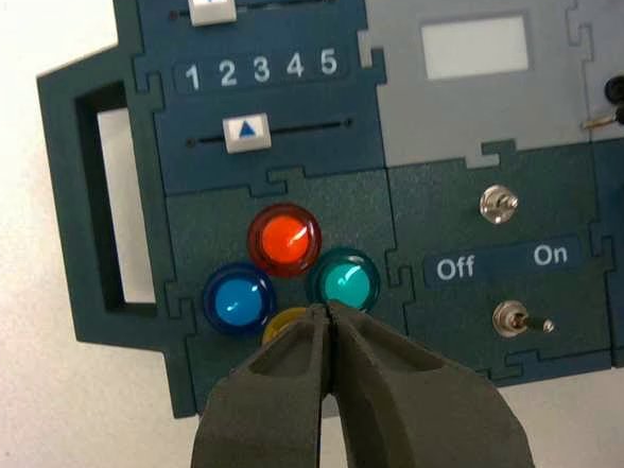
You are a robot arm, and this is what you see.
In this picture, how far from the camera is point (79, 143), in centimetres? Roughly 19.5 centimetres.
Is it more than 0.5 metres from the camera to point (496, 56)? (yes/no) No.
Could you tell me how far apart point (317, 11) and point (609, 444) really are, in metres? It's about 0.334 metres.
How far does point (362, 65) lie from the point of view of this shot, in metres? It's 0.208 metres away.
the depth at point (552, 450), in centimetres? Depth: 31.1 centimetres.
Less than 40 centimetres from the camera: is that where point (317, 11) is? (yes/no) Yes.
